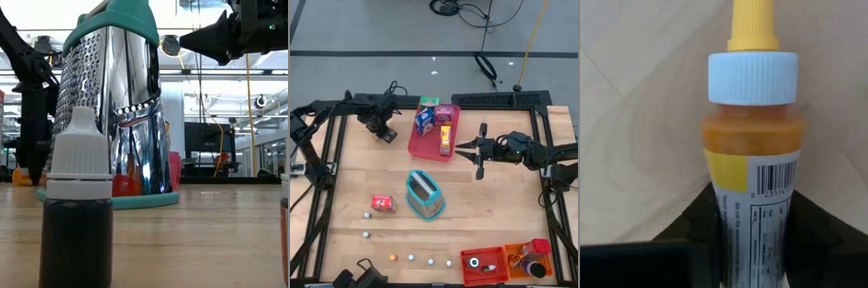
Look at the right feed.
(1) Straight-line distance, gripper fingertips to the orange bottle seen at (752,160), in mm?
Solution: Approximately 46 millimetres.
